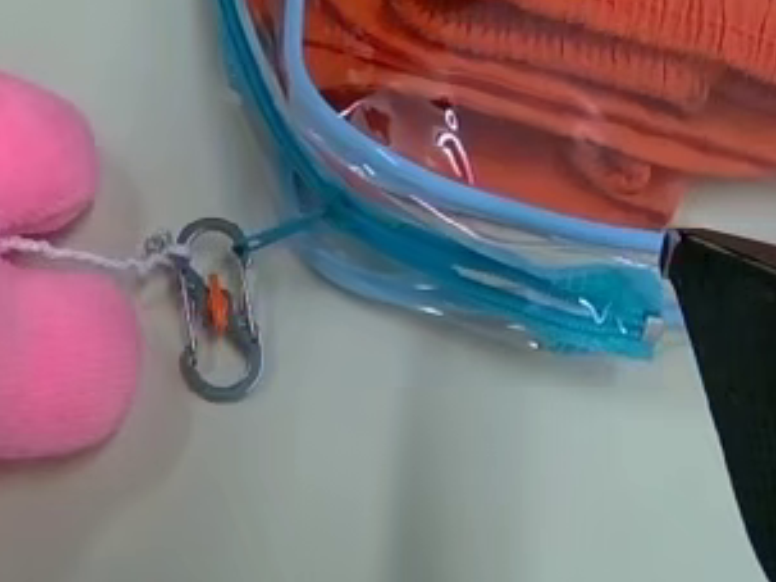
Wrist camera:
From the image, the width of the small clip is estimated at 0.5 in.
